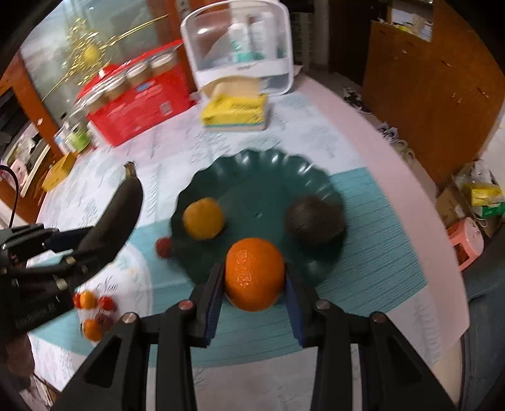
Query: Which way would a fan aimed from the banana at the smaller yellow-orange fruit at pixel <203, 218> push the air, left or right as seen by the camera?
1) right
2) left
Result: 1) right
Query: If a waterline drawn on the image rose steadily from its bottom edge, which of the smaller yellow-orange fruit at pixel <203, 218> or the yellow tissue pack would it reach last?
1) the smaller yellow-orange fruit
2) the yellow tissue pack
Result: 2) the yellow tissue pack
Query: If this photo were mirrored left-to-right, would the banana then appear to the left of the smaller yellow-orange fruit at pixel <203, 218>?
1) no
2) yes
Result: 1) no
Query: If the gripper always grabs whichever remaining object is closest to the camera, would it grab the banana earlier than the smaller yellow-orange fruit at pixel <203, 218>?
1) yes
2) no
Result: 1) yes
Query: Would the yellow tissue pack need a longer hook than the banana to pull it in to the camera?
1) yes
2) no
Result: 1) yes
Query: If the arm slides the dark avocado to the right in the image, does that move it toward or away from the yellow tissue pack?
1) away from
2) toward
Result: 1) away from
